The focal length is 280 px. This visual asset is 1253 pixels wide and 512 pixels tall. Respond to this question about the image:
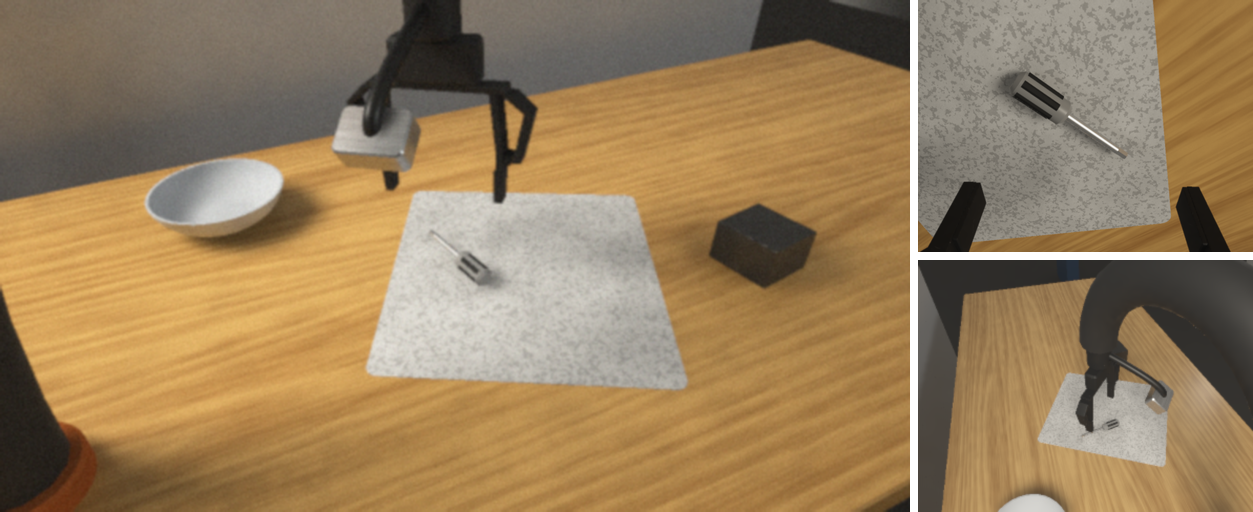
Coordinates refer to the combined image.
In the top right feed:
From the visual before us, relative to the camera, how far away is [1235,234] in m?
0.294

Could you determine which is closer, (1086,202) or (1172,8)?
(1172,8)

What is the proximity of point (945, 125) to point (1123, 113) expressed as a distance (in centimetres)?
14.4

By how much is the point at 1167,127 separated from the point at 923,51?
0.187 metres

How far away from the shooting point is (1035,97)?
18.7 centimetres

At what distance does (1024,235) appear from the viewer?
1.017ft

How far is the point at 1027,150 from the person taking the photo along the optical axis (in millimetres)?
239

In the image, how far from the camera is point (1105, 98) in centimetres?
20.7

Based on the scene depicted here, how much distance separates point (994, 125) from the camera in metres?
0.225

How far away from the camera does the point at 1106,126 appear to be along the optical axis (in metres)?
0.221

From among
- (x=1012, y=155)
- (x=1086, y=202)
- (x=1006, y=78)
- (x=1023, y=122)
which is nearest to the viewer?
(x=1006, y=78)

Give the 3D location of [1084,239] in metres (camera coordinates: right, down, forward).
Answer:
(-0.001, 0.126, 0.311)

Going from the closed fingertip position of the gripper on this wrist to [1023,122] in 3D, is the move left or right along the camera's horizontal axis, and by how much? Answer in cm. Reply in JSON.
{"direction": "left", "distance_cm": 4.7}

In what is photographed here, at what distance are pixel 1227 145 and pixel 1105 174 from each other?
104 mm

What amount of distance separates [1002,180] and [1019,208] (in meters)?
0.041

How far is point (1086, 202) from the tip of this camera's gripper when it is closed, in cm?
13.5

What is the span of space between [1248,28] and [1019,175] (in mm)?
211

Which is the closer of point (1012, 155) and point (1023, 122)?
point (1023, 122)

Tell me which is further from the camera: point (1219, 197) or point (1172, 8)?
point (1219, 197)

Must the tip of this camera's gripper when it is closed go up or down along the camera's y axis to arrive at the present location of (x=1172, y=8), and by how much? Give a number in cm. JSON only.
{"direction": "up", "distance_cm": 10.7}

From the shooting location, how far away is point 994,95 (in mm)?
209

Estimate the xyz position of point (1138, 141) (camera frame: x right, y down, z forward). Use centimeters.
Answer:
(4.3, 1.3, 22.8)

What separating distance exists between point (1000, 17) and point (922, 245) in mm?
297

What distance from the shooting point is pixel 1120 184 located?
257 millimetres

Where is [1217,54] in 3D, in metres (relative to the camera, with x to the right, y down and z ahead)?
(0.087, -0.047, 0.185)

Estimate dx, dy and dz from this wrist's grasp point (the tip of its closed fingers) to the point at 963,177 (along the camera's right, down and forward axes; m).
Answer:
(-0.112, 0.013, 0.117)

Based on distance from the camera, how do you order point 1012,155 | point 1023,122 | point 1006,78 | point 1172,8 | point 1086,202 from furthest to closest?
point 1086,202 > point 1012,155 > point 1023,122 > point 1006,78 > point 1172,8
